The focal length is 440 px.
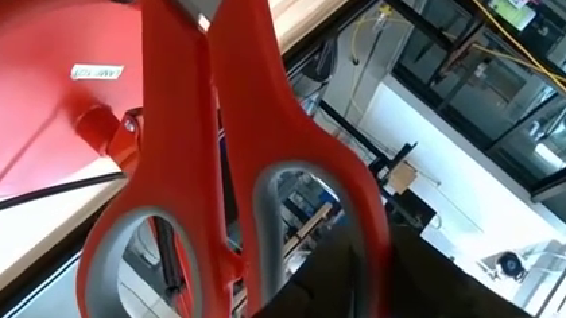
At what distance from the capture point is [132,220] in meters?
0.123

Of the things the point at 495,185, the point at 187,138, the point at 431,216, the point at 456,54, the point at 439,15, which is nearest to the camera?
the point at 187,138

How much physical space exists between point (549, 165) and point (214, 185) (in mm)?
4801

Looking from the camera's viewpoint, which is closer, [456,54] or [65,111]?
[65,111]

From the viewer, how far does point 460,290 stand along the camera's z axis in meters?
0.067

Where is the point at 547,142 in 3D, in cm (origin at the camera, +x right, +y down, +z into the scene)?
(258.1, -16.6, 403.2)

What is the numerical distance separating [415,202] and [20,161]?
359.2cm

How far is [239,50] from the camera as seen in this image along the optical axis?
0.117 meters

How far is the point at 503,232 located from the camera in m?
4.454

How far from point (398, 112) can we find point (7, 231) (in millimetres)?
4638

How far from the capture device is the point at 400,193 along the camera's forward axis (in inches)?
141.88

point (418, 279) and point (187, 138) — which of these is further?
point (187, 138)

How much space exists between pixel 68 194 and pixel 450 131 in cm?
460.0

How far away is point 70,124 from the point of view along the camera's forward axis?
0.260 meters

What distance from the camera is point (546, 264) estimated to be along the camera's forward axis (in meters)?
4.172

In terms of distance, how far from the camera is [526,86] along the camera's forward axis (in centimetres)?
392.7

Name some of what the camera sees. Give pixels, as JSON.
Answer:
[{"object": "red handles", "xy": [287, 260]}]

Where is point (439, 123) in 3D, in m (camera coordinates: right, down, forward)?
(1.676, -0.381, 4.537)
